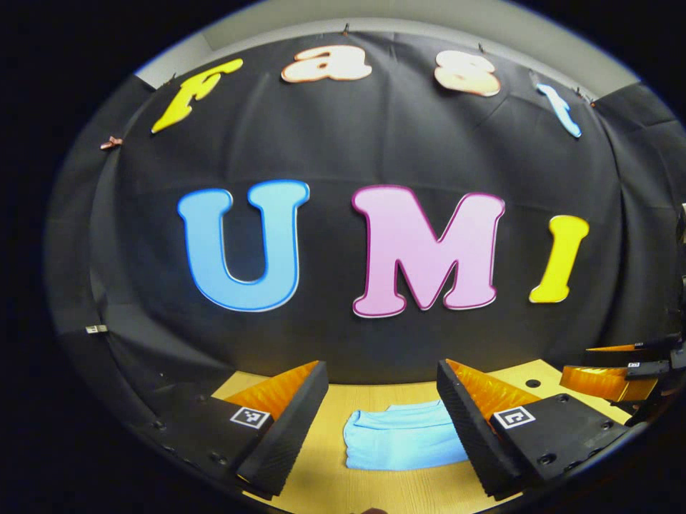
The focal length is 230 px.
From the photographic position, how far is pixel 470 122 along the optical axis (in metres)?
0.395

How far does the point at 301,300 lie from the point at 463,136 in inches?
21.93

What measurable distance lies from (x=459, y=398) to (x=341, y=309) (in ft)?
1.370

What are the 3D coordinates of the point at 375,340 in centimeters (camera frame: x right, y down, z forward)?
(7.2, 22.5, 50.7)

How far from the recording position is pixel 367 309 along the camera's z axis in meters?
0.476

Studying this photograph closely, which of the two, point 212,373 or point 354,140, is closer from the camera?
point 354,140

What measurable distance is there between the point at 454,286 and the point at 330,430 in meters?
0.501

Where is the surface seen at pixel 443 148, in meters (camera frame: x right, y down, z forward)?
(0.206, -0.271, 0.408)

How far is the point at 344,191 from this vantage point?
430 mm

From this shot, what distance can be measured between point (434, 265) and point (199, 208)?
1.789 ft

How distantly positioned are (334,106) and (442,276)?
0.501 meters

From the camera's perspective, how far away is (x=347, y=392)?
57.4cm

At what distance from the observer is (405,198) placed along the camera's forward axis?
424 mm

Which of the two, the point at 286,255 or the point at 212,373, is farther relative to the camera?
the point at 212,373

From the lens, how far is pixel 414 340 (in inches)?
19.73

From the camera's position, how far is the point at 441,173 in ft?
1.359

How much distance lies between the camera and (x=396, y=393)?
1.795ft

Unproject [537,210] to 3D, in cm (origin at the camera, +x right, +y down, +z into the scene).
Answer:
(46.6, -13.8, 39.9)

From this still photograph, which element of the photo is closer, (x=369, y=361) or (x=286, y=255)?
(x=286, y=255)

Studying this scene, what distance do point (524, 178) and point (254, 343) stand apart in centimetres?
84.0

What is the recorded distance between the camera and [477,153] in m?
0.402
